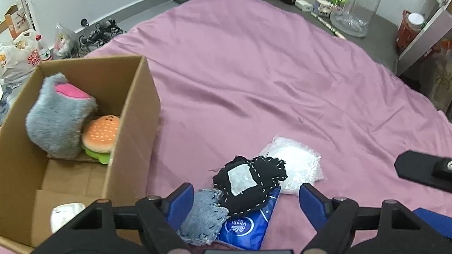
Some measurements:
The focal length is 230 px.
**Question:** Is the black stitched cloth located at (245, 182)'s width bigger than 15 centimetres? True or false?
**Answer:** false

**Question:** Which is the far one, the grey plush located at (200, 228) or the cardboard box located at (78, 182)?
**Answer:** the cardboard box

